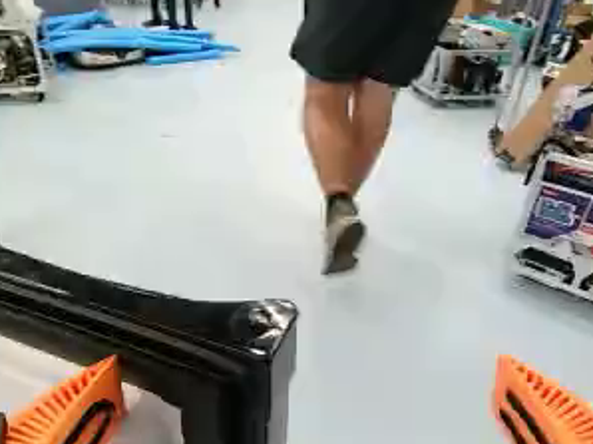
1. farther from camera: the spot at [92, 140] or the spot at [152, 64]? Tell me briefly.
The spot at [152, 64] is further.
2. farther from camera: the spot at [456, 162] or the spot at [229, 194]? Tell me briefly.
The spot at [456, 162] is further.
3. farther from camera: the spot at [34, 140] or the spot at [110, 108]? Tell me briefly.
The spot at [110, 108] is further.
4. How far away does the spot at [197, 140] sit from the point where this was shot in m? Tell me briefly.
2.47m.
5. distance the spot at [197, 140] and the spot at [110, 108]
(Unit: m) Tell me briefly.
0.71m
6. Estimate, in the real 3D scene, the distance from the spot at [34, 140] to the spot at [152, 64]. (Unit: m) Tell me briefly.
Around 1.54m, point to point.
